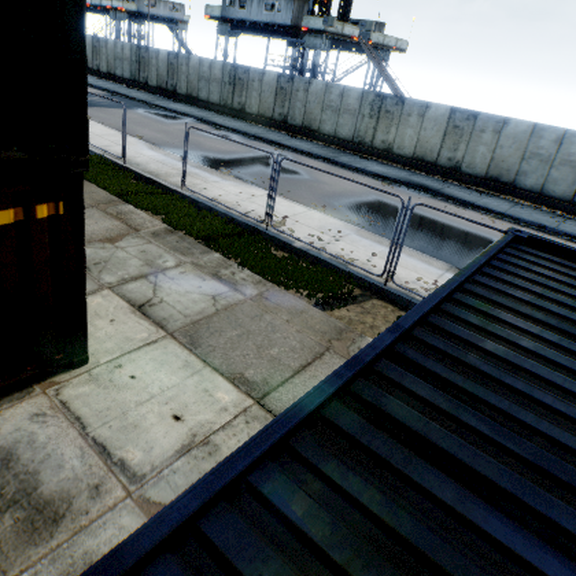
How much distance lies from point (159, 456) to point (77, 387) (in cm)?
167

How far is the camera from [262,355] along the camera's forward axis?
751cm

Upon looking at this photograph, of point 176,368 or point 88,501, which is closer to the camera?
point 88,501

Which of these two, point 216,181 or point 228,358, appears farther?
point 216,181

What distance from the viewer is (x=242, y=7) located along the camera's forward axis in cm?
3029

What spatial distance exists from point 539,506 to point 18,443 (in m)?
5.42

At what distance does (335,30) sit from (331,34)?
0.49 meters

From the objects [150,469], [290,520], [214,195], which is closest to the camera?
[290,520]

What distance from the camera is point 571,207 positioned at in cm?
1917

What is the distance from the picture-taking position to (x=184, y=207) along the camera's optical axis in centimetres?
1283

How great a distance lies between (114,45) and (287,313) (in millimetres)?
36773

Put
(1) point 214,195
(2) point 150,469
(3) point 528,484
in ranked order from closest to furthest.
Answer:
(3) point 528,484 < (2) point 150,469 < (1) point 214,195

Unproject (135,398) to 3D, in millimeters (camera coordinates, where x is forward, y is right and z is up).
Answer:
(6224, -2150, -1508)

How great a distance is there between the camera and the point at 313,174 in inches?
766

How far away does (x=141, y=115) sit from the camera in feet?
84.0

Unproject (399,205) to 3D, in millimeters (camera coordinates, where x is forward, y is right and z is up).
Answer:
(17401, 4402, 3373)

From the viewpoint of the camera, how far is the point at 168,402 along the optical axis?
20.6 ft

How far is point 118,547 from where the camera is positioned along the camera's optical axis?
5.34 feet

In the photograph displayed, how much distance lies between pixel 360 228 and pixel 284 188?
446cm

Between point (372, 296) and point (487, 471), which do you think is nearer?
point (487, 471)

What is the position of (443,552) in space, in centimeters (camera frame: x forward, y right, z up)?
(197, 64, -108)

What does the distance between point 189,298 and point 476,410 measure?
663 centimetres

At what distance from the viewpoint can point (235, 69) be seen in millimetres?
27892
